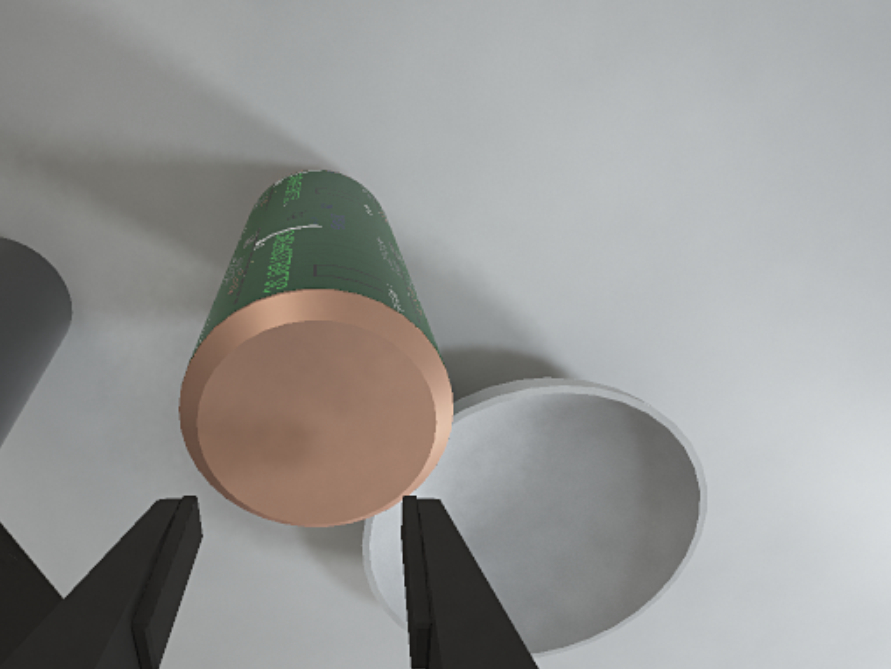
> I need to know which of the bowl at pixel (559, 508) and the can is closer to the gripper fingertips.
the can
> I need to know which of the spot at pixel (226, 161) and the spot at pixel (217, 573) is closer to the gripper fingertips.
the spot at pixel (226, 161)
